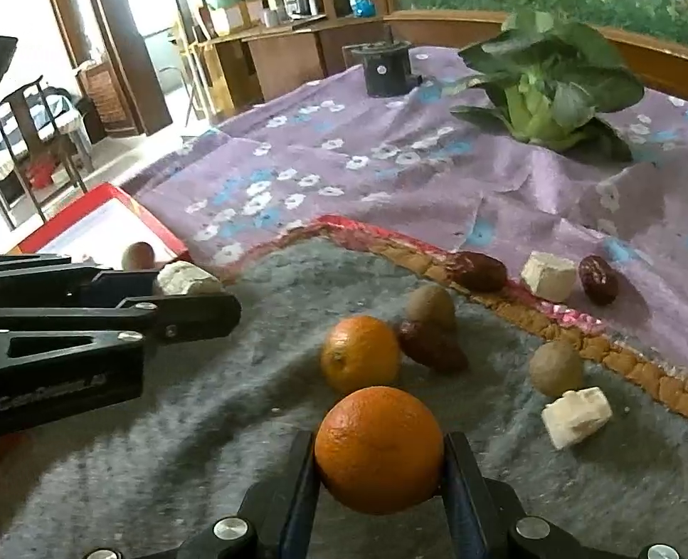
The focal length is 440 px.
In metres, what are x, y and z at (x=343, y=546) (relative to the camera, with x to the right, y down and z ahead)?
(-0.001, 0.093, 0.134)

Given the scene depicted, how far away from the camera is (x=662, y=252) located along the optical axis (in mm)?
217

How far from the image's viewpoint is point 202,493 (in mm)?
159

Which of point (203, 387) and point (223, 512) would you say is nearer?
point (223, 512)

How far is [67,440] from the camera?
0.619 feet

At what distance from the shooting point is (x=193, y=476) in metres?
0.165

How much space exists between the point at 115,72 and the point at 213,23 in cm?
205.6

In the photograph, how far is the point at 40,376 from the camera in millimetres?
86

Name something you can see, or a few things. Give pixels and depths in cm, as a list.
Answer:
- red date [432,346]: 17.6 cm
- orange [378,448]: 9.6 cm

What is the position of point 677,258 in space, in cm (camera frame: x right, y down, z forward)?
(20.2, -2.0, 21.1)

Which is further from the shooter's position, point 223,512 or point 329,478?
point 223,512

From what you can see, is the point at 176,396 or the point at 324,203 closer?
the point at 176,396

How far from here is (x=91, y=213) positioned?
414 millimetres

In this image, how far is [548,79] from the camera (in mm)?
288

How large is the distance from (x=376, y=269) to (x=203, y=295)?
10.1 centimetres

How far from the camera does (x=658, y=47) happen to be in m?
0.771

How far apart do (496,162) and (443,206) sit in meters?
0.090

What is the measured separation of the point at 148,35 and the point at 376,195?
4.594 metres
